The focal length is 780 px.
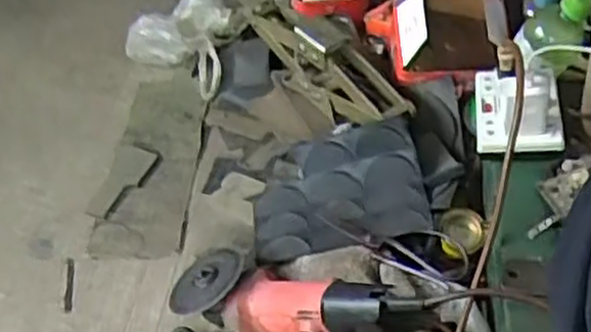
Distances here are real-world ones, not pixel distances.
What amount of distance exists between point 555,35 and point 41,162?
0.597 meters

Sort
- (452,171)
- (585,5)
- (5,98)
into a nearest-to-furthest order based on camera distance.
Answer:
(585,5) < (452,171) < (5,98)

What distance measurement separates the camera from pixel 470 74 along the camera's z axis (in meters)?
0.791

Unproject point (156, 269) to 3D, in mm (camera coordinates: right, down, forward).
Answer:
(-149, 112, 851)

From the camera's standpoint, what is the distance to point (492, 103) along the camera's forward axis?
718 mm

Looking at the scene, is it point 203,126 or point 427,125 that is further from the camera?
point 203,126

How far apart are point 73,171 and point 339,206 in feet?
1.096

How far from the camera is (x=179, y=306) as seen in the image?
765mm

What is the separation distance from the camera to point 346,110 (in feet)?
2.705

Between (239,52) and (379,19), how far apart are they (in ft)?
0.553

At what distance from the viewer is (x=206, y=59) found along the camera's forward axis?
95.1cm

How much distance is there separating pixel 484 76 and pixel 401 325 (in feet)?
0.811

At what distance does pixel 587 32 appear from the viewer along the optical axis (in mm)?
704

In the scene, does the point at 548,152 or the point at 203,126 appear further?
the point at 203,126

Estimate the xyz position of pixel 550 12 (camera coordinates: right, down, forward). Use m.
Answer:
(0.232, -0.139, 0.706)

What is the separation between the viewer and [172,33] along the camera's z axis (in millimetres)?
925

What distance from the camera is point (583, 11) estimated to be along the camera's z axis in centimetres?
68.6

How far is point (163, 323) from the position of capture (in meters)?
0.813

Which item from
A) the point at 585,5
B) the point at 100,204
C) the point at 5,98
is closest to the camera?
the point at 585,5

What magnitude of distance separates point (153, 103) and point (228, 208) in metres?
0.215

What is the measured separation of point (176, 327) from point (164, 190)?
176 millimetres

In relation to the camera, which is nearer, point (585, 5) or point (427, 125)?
point (585, 5)

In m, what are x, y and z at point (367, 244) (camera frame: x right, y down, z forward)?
(0.072, 0.079, 0.774)
